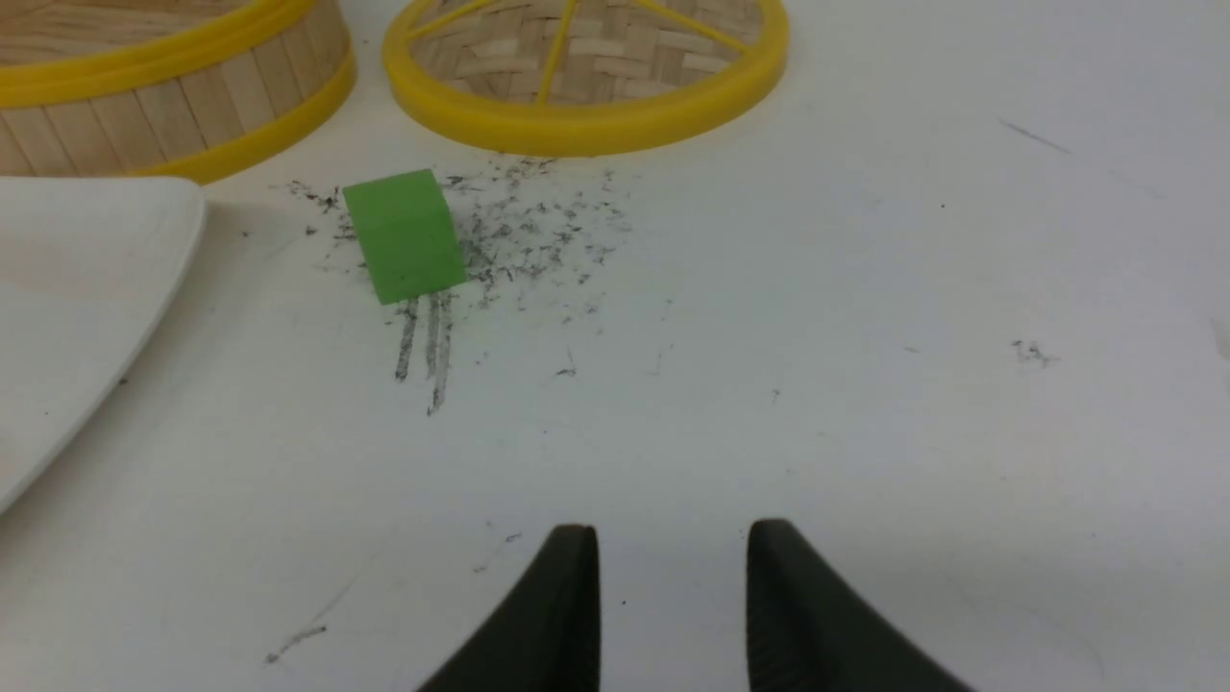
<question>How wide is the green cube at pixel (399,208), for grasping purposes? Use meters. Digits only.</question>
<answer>0.035</answer>
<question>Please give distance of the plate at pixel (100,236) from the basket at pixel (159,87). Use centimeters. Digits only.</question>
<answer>7.0</answer>
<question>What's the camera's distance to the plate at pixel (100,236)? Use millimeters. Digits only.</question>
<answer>367</answer>
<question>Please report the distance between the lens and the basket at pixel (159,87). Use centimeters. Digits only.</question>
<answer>37.9</answer>
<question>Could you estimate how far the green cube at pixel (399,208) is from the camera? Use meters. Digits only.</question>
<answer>0.327</answer>
